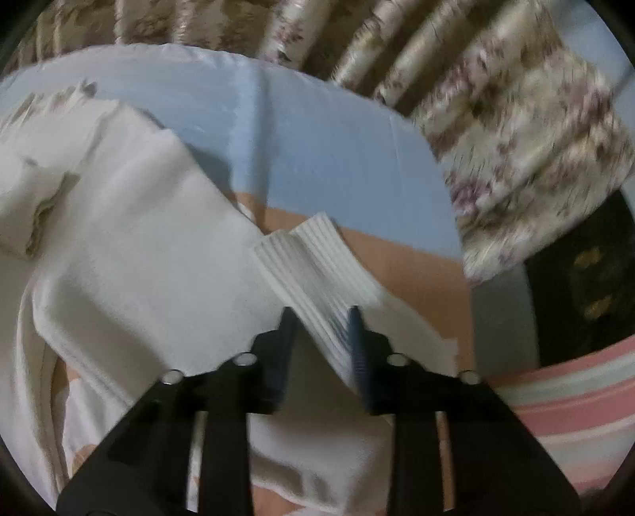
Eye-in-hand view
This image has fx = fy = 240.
| viewer distance to the white ribbed cuff at (314, 258) | 0.13 meters |
| viewer distance to the surface at (193, 365) | 0.09 meters |
| camera distance the surface at (462, 339) minus the surface at (182, 361) | 0.07 meters |
| camera depth of the surface at (139, 373) | 0.08 meters |
| the surface at (498, 324)-the surface at (453, 272) closer to camera | the surface at (453, 272) |
| distance from the surface at (462, 339) to the white ribbed cuff at (314, 258) | 0.13 meters |
